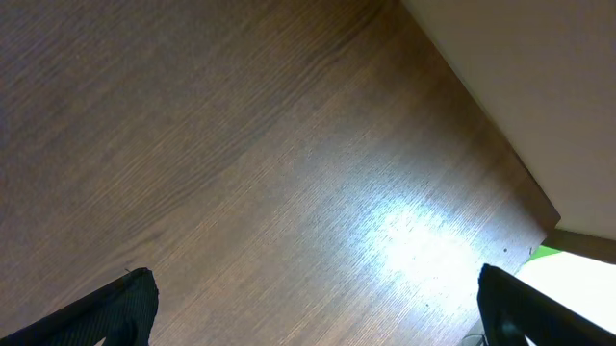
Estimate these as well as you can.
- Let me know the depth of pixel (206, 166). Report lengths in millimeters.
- approximately 329 millimeters
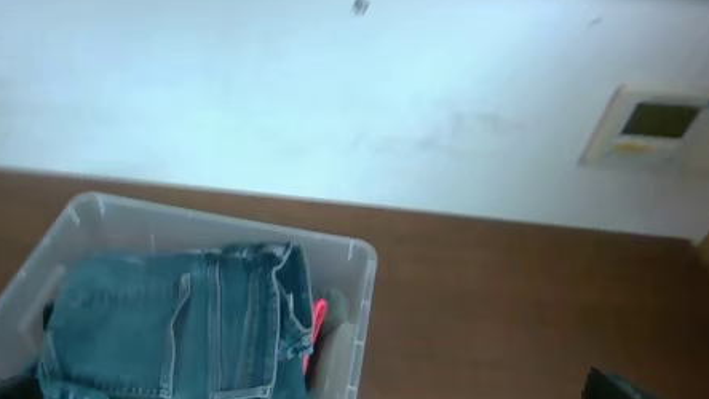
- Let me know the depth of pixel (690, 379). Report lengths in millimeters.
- approximately 695 millimeters
